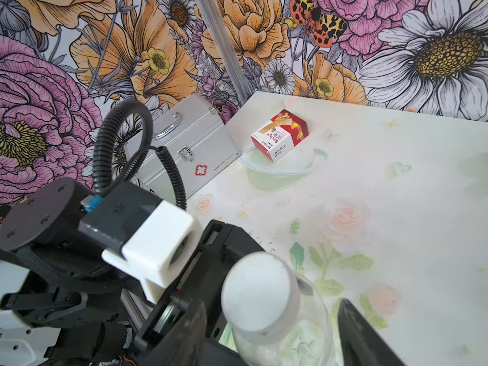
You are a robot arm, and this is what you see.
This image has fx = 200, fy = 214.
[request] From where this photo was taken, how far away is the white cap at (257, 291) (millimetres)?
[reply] Approx. 102 millimeters
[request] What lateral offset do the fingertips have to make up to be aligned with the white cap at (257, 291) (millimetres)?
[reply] 7 millimeters left
